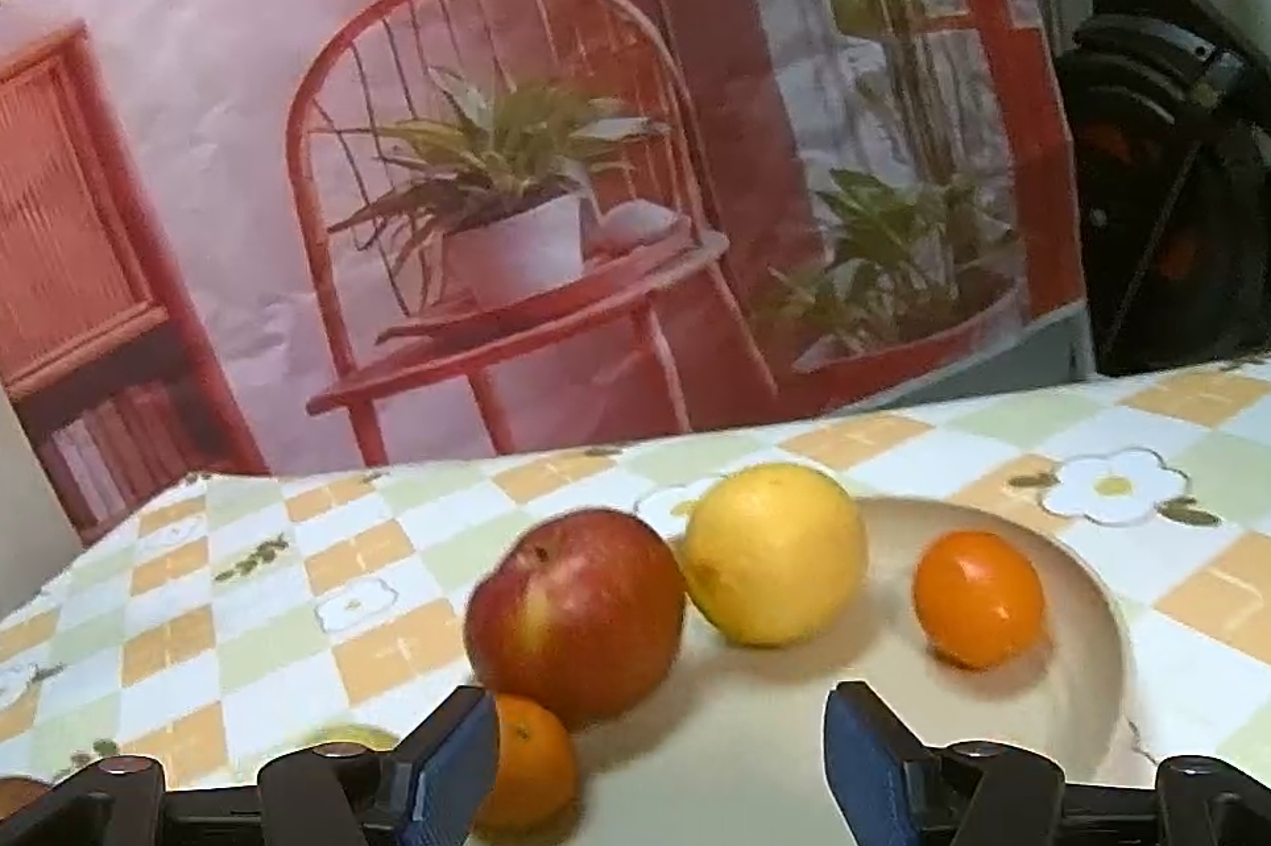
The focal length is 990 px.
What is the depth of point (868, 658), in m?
0.28
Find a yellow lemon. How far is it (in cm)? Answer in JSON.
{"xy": [774, 555], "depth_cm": 27.8}
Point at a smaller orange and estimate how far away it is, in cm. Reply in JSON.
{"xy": [530, 759], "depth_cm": 25.2}
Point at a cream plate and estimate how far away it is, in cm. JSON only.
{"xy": [1097, 627], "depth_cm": 23.7}
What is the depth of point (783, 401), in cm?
110.1
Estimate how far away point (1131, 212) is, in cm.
116.8
